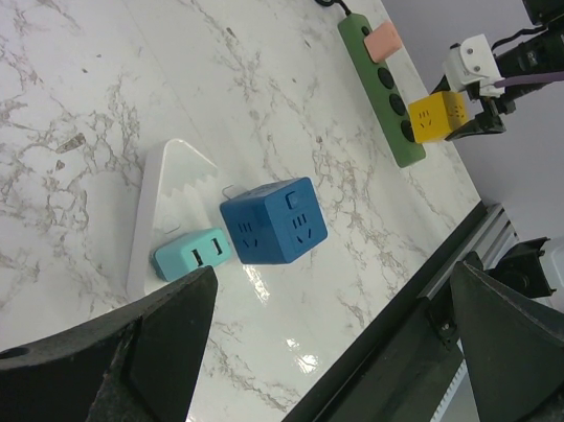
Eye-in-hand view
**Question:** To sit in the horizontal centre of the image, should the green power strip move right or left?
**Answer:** Left.

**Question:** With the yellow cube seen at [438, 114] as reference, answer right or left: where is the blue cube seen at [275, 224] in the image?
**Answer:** Left.

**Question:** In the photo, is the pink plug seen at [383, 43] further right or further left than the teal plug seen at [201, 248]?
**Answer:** Right.

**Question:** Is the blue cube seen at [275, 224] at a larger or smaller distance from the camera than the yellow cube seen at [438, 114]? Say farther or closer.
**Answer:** Closer.

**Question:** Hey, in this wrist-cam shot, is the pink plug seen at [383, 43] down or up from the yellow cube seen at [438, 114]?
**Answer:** Up.

